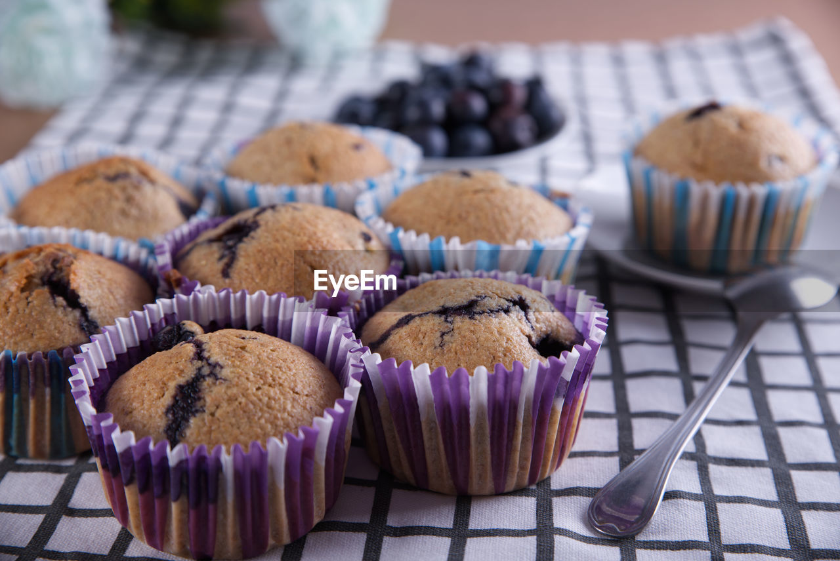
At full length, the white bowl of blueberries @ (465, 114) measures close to 9.9 cm.
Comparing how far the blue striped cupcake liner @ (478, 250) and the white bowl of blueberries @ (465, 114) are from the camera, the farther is the white bowl of blueberries.
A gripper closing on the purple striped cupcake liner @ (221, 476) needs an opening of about 7.2 cm.
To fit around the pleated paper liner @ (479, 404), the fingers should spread 6.2 cm.
